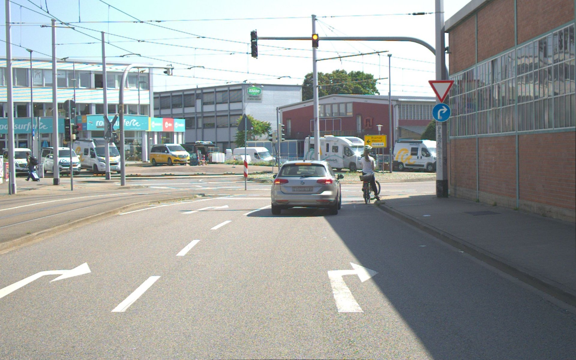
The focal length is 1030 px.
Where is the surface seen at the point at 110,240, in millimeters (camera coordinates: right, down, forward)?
(-3240, 1178, 18999)

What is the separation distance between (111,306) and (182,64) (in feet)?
166

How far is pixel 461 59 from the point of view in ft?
109

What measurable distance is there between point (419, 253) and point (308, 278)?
3.98 meters

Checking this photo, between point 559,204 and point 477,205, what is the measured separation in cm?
681

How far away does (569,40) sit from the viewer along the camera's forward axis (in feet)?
65.9

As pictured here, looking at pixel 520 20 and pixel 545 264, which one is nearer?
pixel 545 264

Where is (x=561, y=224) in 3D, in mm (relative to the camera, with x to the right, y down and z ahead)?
(5265, 914, 19674)

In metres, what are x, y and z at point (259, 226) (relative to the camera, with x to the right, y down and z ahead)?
(-0.60, 1.12, 22.81)

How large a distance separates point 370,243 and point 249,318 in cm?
889

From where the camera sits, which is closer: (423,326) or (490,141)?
(423,326)

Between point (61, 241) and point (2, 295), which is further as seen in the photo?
point (61, 241)

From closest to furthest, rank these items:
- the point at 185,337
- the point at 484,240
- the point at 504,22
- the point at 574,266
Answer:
the point at 185,337 → the point at 574,266 → the point at 484,240 → the point at 504,22

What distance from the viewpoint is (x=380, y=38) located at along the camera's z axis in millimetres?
42104

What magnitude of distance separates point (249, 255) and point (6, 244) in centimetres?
428

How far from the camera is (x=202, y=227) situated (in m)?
22.5

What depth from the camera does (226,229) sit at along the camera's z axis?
71.0 ft

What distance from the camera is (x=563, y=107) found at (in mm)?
20620

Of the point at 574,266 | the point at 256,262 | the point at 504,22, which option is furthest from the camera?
the point at 504,22

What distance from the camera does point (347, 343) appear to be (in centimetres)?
854

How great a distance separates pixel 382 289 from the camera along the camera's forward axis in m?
12.0

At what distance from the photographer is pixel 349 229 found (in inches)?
873

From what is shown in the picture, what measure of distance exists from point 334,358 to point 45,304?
399cm
